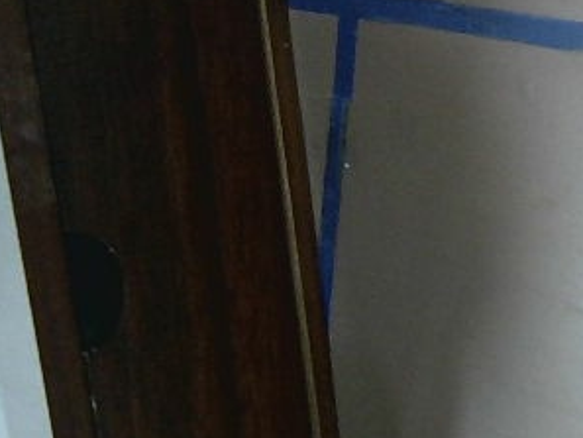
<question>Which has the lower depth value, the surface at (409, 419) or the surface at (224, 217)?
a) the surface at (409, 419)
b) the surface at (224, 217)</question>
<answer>b</answer>
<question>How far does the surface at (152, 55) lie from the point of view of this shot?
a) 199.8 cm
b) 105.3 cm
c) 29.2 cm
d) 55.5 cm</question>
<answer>c</answer>
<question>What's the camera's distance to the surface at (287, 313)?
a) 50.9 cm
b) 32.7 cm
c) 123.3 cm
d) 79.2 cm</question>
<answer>b</answer>
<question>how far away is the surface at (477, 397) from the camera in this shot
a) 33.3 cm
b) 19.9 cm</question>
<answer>a</answer>
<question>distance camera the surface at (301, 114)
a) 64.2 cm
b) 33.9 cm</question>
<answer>b</answer>
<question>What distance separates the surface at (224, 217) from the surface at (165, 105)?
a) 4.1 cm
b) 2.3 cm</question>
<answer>a</answer>
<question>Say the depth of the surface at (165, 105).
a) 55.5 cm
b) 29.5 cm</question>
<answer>b</answer>
